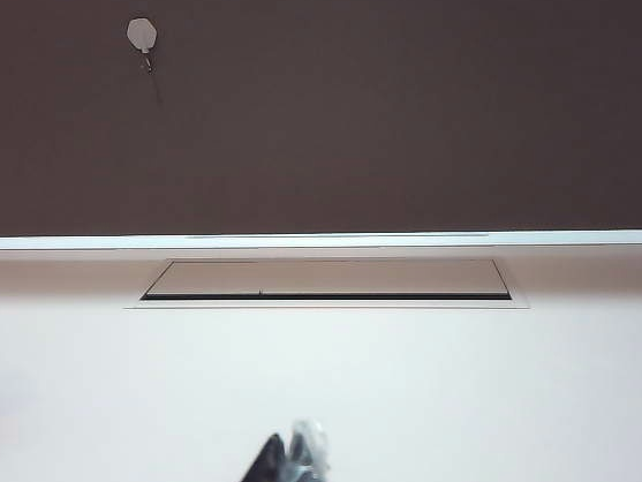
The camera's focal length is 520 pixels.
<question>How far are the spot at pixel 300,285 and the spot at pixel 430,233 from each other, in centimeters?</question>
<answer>Somewhere around 17.5 centimeters.</answer>
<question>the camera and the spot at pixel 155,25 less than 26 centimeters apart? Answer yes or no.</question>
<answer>no</answer>
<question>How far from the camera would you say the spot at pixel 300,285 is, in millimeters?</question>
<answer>About 554 millimeters from the camera.</answer>
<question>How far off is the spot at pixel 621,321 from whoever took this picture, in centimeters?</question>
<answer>It's about 45.9 centimeters away.</answer>
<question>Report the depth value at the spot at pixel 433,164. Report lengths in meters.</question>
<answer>Estimated at 0.585 meters.</answer>
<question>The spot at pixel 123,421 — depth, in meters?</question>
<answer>Around 0.375 meters.</answer>
